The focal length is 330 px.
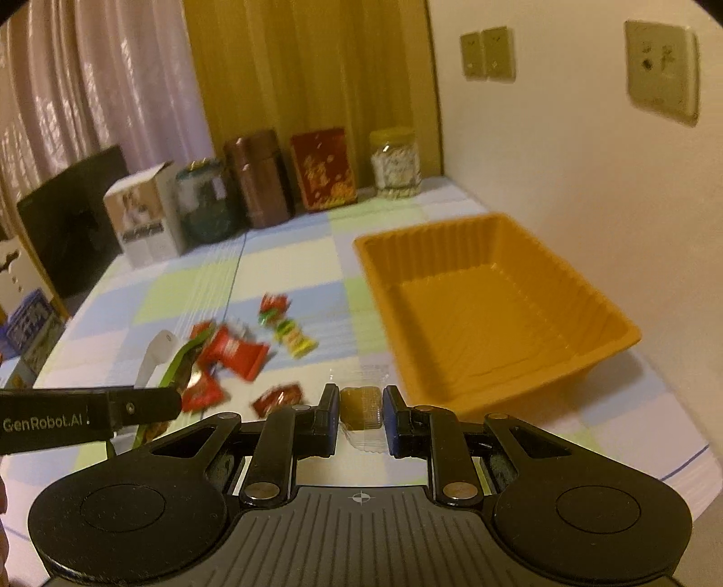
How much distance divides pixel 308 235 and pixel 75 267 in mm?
801

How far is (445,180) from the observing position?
0.718 m

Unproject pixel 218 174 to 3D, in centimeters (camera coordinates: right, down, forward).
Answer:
(-27.6, -27.1, 58.3)

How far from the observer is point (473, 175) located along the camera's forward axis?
0.603 metres

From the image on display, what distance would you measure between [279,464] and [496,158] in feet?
1.900

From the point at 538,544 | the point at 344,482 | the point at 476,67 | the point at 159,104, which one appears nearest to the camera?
the point at 538,544

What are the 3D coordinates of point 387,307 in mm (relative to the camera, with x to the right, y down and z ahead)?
(24, -5, 295)

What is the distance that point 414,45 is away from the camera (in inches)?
21.58

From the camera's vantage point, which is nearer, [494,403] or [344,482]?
[494,403]

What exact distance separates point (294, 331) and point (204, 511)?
0.329 meters

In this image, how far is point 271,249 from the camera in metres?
0.576

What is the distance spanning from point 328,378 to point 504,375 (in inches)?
6.67

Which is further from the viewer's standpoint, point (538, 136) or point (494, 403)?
point (538, 136)

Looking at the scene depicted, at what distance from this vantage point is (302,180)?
2.010ft

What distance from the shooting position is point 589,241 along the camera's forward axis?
1.092 ft

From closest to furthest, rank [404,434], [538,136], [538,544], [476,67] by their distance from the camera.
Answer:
[538,544] → [404,434] → [538,136] → [476,67]

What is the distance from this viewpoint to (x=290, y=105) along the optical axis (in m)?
0.597

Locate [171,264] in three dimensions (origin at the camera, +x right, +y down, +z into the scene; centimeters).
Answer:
(-38.0, -9.9, 60.4)

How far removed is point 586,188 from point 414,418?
373 millimetres

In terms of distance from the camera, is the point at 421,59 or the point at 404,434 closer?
the point at 404,434

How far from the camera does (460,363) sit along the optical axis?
12.35 inches

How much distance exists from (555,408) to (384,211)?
47.5 centimetres

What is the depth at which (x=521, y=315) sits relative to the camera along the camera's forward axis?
0.351 m
